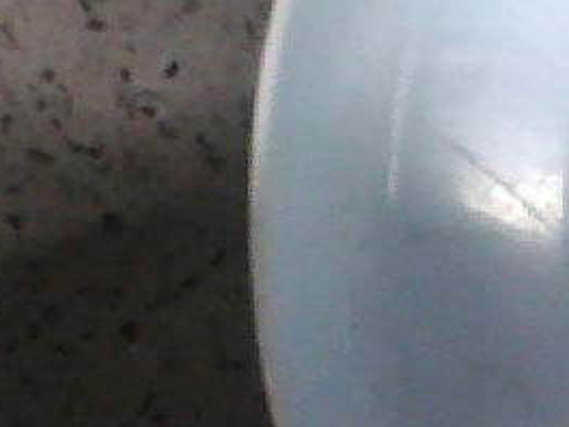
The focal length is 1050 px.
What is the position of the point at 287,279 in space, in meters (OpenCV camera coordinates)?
(0.000, 0.007, 0.110)

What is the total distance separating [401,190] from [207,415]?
36mm

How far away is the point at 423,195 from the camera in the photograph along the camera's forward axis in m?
0.118

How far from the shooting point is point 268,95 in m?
0.105

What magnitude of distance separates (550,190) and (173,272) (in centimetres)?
4.5

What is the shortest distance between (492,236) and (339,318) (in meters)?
0.021

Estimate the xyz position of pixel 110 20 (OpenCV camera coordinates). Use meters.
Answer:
(-0.020, -0.022, 0.120)

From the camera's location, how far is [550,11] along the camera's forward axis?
4.57 inches

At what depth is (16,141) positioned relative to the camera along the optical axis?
0.123m

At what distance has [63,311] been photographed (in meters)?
0.126

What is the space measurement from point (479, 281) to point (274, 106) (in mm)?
34

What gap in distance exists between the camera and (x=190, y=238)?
124 mm

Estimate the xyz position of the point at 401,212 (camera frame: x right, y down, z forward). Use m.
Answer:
(0.013, 0.000, 0.117)

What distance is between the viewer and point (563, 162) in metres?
0.120

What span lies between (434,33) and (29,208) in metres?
0.051

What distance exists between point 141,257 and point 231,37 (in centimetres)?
2.8

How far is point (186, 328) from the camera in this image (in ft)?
0.414

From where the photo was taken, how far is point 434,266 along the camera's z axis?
12.0 cm
